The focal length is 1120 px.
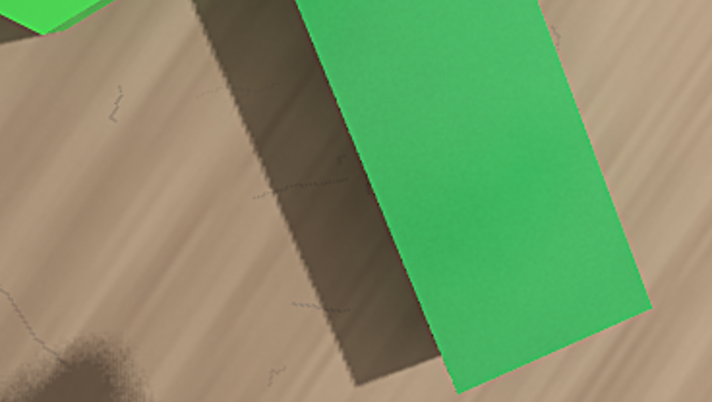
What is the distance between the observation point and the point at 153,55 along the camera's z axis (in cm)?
18.8

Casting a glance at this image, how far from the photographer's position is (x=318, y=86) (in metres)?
0.191

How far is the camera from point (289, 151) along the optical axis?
193 millimetres

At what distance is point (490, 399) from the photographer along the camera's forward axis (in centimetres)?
20.3

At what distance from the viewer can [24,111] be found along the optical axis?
0.619 ft

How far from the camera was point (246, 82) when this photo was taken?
0.623 feet
